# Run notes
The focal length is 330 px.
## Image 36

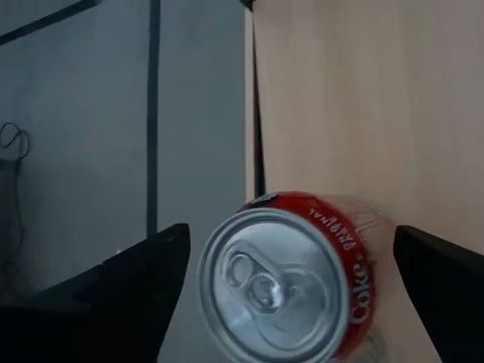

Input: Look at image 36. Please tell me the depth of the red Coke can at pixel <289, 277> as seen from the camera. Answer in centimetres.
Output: roughly 9.7 cm
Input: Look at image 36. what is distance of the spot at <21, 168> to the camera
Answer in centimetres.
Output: roughly 217.6 cm
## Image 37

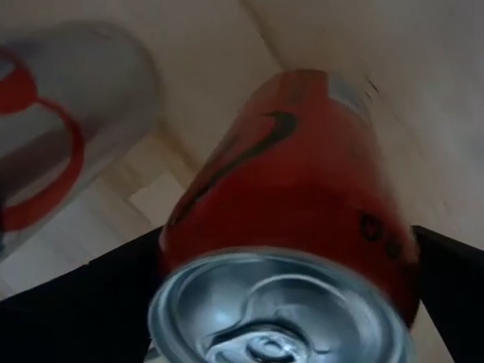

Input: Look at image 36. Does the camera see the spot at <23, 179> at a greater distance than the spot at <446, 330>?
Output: yes
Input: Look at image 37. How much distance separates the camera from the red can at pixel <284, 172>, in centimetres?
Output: roughly 8.0 cm
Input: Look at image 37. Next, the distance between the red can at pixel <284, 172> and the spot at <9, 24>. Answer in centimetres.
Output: roughly 18.1 cm
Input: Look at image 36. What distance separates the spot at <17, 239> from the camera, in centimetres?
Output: roughly 212.5 cm
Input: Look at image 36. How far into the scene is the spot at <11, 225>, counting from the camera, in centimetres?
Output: roughly 217.8 cm
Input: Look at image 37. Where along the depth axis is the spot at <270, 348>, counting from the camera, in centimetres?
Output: roughly 7.8 cm
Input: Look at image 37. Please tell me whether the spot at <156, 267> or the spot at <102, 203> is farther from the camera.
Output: the spot at <102, 203>
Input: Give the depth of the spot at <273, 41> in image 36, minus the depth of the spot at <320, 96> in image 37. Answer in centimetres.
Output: 12.7 cm
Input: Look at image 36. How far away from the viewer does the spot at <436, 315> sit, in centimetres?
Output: roughly 8.1 cm
